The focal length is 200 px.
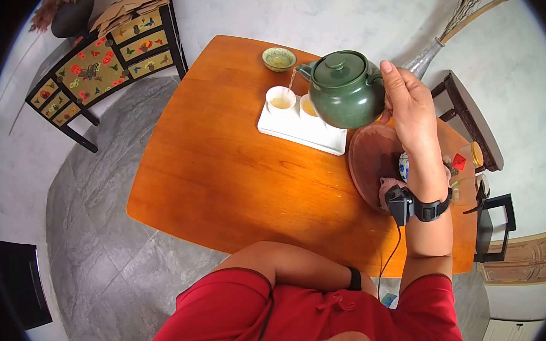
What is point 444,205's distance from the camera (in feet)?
0.631

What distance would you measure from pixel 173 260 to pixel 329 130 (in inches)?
41.86

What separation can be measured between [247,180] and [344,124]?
8.79 inches

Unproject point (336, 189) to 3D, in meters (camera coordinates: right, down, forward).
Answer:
(0.142, 0.043, 0.417)

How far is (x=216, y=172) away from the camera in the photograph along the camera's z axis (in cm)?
38.8

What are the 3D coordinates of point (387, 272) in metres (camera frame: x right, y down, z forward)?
(0.278, 0.248, 0.369)

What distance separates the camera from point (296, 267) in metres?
0.284

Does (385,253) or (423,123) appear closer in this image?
(423,123)

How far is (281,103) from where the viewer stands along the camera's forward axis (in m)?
0.398

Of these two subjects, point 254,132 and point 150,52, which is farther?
point 150,52

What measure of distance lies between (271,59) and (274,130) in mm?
230

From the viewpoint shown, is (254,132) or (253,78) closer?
(254,132)

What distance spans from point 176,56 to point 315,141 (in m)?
0.828

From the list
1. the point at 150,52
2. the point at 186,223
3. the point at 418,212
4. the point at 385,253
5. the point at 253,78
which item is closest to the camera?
the point at 418,212

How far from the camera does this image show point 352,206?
0.413 meters

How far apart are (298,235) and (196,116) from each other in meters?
0.344

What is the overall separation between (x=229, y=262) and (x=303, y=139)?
299 mm

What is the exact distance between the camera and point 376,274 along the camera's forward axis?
0.375m

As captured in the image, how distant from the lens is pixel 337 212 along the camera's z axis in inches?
15.88

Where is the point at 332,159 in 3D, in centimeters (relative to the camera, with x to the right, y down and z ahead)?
(13.5, -2.6, 43.5)

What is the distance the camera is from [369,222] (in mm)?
408

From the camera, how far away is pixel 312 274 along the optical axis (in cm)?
28.9

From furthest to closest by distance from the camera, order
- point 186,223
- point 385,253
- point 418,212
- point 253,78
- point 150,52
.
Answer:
point 150,52 > point 253,78 > point 385,253 > point 186,223 > point 418,212
